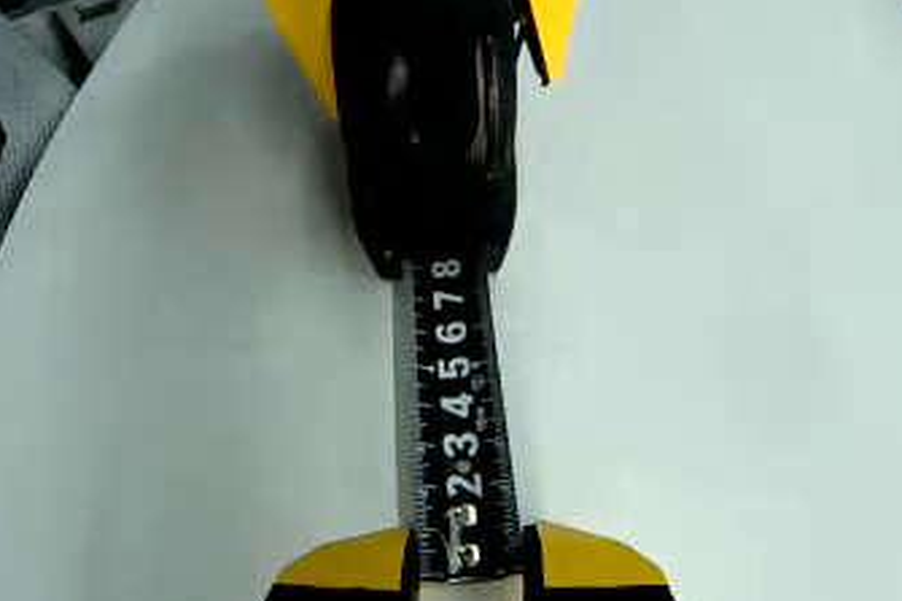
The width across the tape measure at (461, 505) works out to one inch.
